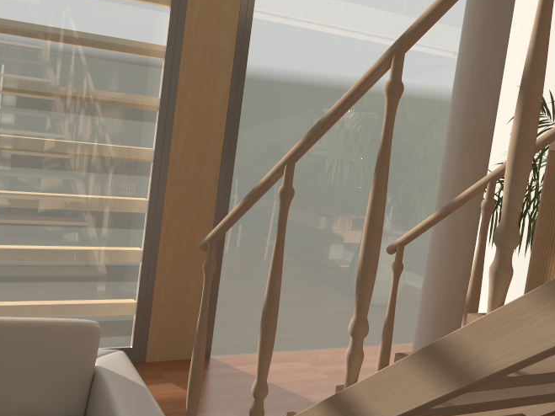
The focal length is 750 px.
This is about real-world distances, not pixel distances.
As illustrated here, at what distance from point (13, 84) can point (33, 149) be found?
363 millimetres

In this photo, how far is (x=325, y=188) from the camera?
5.15 metres

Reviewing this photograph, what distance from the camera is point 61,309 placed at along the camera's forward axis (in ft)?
13.9

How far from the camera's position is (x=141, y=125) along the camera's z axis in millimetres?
4298

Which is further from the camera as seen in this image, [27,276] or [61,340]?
[27,276]

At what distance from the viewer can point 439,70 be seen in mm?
5542

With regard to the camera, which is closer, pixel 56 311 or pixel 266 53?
pixel 56 311

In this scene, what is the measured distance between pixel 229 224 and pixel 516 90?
4107 mm

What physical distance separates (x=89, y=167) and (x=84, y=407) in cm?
178

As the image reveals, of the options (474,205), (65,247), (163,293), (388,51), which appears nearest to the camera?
(388,51)

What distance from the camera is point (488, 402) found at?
223 cm

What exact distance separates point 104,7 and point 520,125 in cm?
300

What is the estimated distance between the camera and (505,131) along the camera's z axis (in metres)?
6.05

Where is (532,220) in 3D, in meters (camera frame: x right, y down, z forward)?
(1.71, 0.08, 5.16)

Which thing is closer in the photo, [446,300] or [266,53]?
[446,300]

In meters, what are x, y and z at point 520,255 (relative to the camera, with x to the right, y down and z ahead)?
(2.02, 0.39, 6.41)

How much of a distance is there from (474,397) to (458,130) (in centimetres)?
141

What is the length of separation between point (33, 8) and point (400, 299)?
3384 mm

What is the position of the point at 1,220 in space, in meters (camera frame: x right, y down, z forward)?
(-1.49, 0.07, 3.94)

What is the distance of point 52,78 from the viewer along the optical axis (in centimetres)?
396

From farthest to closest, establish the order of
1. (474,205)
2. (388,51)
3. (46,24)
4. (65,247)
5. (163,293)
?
(163,293)
(65,247)
(46,24)
(474,205)
(388,51)

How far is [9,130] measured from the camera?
388 cm

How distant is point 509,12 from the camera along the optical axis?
326 cm
